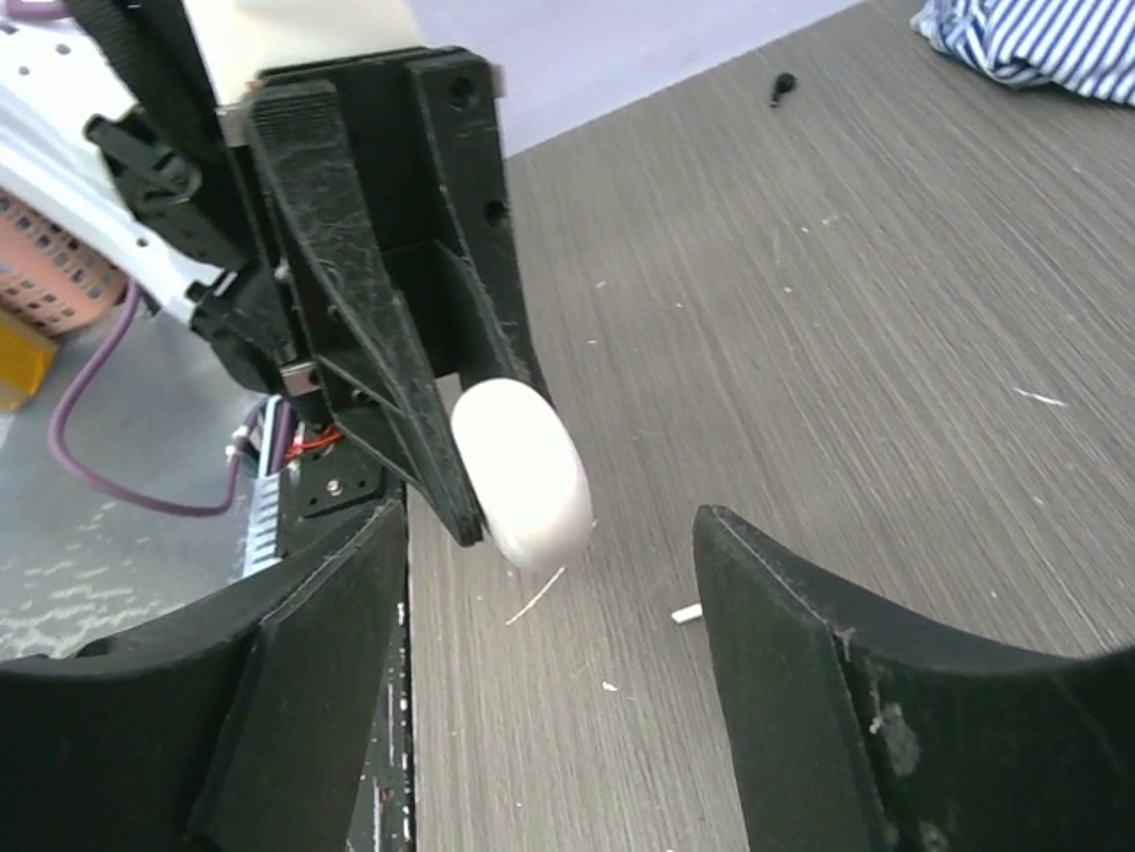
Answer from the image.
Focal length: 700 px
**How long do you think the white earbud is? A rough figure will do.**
5 centimetres

